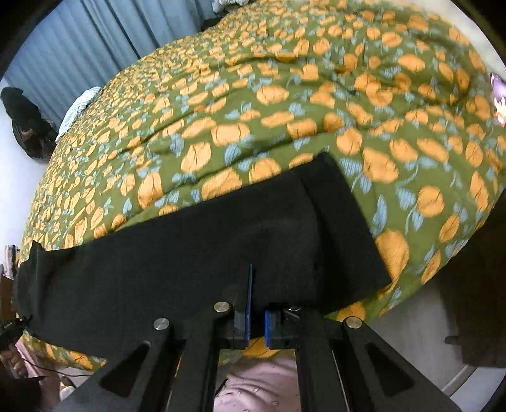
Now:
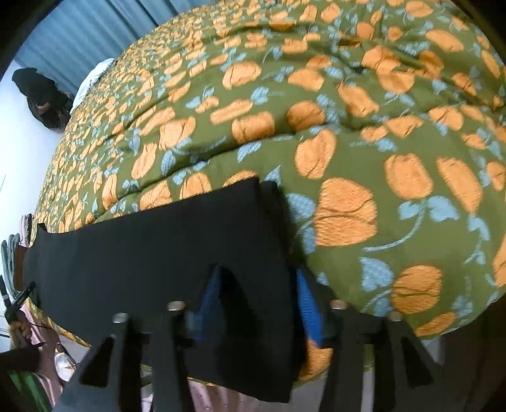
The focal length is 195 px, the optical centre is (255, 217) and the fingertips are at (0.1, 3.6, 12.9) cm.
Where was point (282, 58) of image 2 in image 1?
[301, 84]
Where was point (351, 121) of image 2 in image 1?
[359, 126]
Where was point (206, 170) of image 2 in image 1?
[271, 156]
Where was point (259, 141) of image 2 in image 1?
[307, 137]
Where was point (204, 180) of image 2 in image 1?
[272, 164]
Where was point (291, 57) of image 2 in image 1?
[307, 83]
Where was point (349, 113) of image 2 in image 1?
[356, 122]
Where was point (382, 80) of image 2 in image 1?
[370, 99]
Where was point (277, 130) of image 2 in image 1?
[318, 131]
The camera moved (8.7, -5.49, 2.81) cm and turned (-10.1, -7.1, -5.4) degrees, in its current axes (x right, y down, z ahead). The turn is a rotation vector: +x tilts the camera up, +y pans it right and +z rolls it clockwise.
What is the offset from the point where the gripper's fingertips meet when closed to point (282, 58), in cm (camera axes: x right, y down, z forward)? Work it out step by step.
Match in image 1: (301, 84)
Lens distortion: too large to triangulate
Estimated depth ≈ 16.2 cm
Right of the camera ≈ 2.9 cm
Down from the camera ≈ -17.7 cm
From the fingertips = (right, down, depth) − fingertips = (2.9, -17.7, 16.2) − (0.1, 3.6, 12.9) = (2.8, -21.3, 3.3) cm
If I closed now, would that point be between the fingertips? no
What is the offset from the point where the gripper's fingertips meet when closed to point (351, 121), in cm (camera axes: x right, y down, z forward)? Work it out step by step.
Match in image 1: (359, 126)
Lens distortion: too large to triangulate
Estimated depth ≈ 13.7 cm
Right of the camera ≈ 8.2 cm
Down from the camera ≈ -8.2 cm
From the fingertips = (right, down, depth) − fingertips = (8.2, -8.2, 13.7) − (0.1, 3.6, 12.9) = (8.1, -11.8, 0.8) cm
If I closed now, would that point be between the fingertips? no
